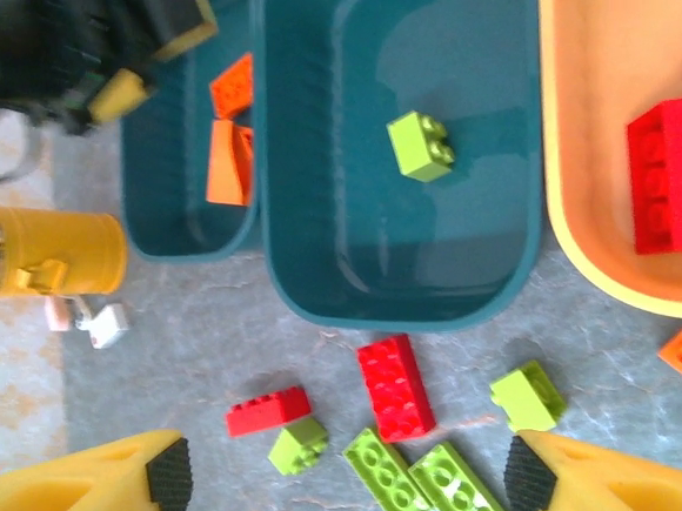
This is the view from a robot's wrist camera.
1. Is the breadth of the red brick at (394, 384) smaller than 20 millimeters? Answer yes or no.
No.
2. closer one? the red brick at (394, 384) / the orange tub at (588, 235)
orange tub
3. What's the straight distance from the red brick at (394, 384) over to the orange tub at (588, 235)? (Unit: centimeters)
14.6
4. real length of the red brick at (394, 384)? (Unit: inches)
2.5
